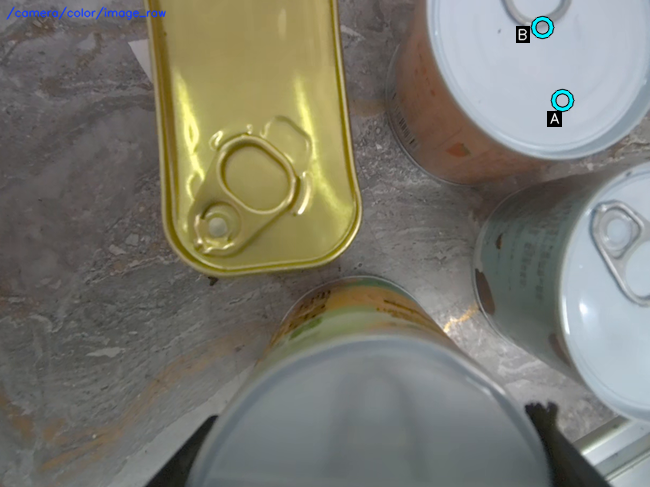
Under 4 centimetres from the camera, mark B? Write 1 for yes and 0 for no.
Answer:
0
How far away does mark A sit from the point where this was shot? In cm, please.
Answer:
approximately 9.3 centimetres
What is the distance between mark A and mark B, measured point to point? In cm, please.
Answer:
approximately 2.0 centimetres
